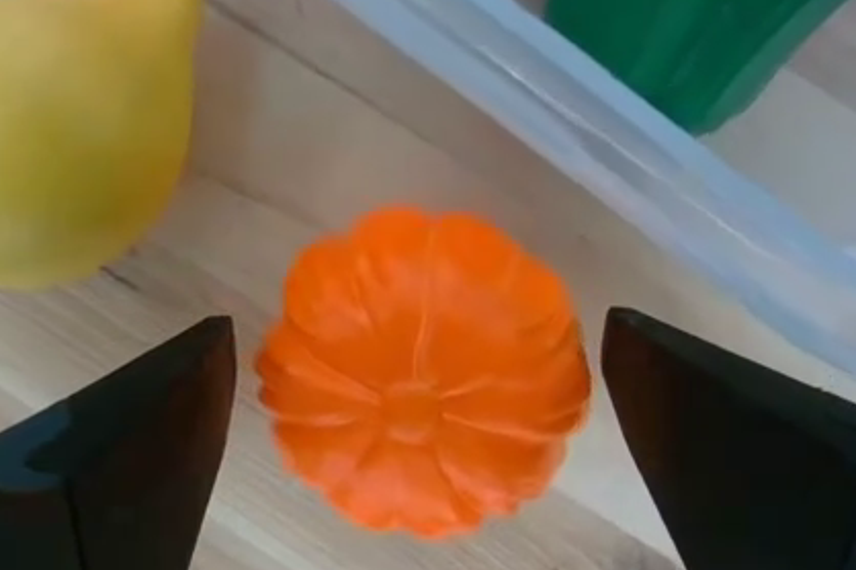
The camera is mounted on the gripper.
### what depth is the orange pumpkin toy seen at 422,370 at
9.3 cm

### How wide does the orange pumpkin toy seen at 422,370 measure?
4.7 cm

